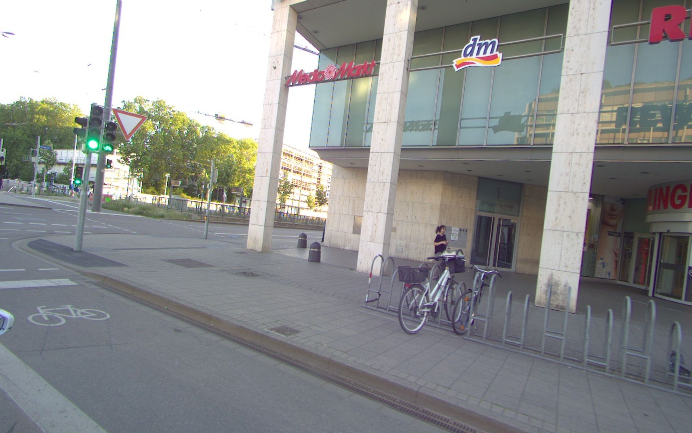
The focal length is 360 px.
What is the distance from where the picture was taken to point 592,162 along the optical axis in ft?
27.1

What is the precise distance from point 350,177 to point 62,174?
62240mm

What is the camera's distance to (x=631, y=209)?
1772cm

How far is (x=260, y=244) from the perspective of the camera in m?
13.7

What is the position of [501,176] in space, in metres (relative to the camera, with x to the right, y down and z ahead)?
(6.82, -2.10, 15.76)

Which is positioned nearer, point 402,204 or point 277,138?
point 277,138

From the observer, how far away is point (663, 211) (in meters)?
13.0

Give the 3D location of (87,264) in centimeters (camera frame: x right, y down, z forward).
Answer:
(-578, 81, 790)

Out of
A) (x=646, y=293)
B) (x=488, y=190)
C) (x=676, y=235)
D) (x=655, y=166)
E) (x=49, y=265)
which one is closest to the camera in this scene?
(x=49, y=265)

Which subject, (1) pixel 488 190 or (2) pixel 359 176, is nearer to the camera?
(2) pixel 359 176

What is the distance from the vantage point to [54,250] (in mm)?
9217

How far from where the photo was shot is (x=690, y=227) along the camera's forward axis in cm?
1215

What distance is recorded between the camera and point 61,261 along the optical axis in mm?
7906

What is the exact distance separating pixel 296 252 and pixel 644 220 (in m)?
16.5

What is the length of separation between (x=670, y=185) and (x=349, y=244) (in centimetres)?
1308

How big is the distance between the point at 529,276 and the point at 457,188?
492 centimetres

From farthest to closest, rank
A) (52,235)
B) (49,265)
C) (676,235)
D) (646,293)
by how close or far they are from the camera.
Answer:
(646,293) → (676,235) → (52,235) → (49,265)

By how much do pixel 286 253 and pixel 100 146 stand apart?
740 centimetres

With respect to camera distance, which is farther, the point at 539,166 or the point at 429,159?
the point at 429,159

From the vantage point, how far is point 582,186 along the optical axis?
8.34 metres

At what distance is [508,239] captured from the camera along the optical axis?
2053 centimetres

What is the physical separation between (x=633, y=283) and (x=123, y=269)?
21.0 metres

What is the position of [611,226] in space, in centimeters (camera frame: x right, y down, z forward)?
(1327, 3, 1785)
